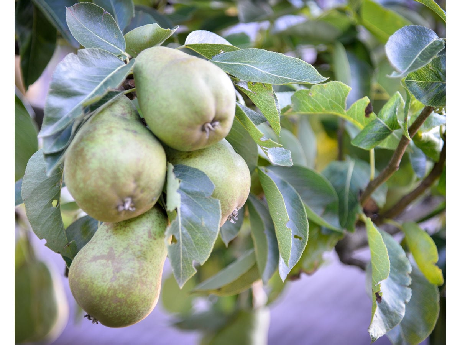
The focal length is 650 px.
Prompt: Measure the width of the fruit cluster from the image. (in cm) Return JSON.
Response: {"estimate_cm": 11.9}

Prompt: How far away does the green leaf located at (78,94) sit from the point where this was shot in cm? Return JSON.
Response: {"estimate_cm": 42.0}

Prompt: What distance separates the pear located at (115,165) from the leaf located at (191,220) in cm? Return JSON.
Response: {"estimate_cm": 6.5}

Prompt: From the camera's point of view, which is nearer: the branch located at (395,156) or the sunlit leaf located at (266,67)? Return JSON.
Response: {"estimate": "sunlit leaf"}

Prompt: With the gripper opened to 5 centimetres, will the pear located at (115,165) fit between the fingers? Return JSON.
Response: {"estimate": false}

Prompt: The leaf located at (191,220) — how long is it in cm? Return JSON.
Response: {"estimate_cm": 7.9}

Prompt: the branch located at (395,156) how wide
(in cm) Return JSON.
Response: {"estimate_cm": 0.8}

